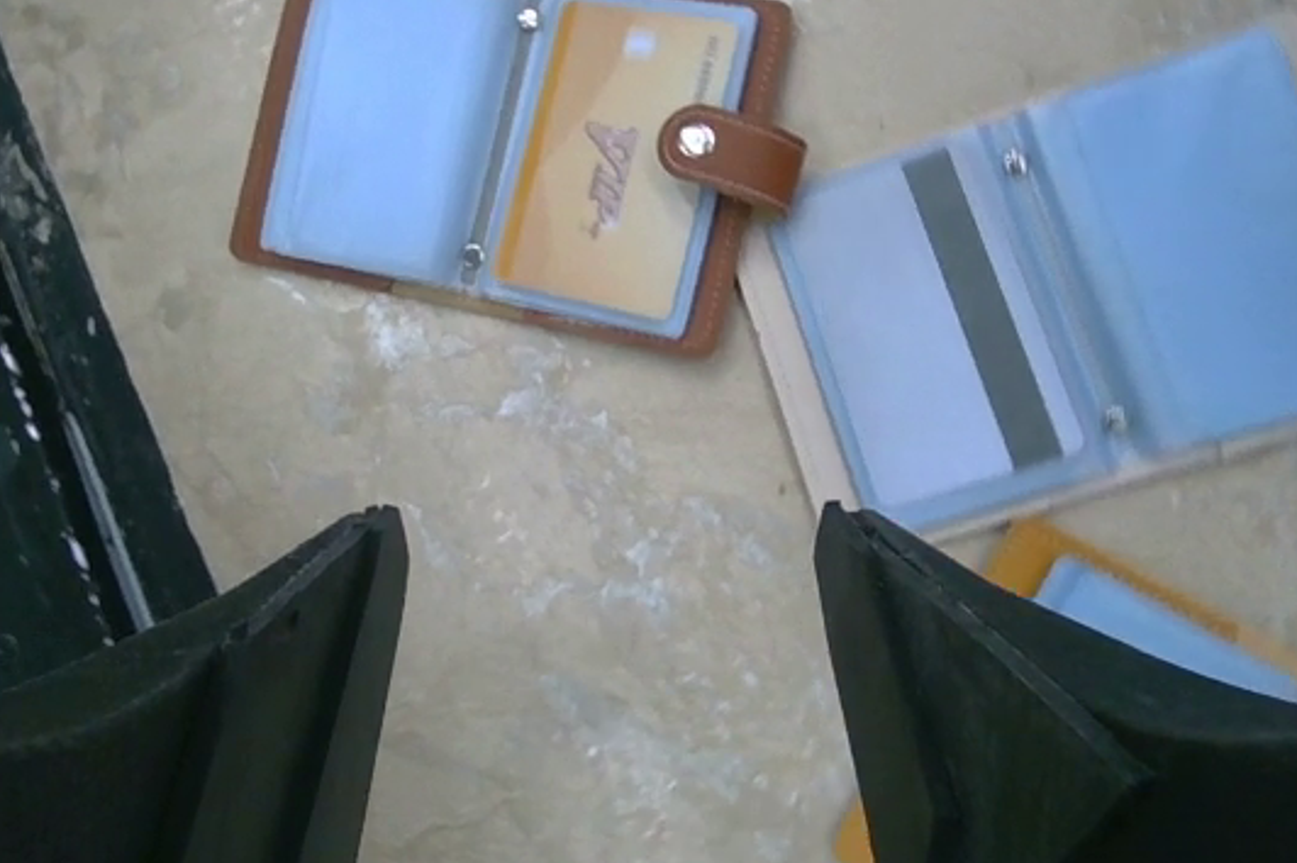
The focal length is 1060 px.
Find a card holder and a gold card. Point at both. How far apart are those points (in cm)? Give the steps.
Card holder: at (525, 157), depth ≈ 30.8 cm
Gold card: at (603, 213), depth ≈ 30.0 cm
Gap in the image plane ≈ 2.8 cm
Depth gap = 30.8 - 30.0 = 0.8 cm
Total distance = √(gap in the image plane² + depth gap²) = √(2.8² + 0.8²) = 2.9 cm
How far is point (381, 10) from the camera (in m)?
0.318
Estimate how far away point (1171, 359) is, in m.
0.267
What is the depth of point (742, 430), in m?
0.296
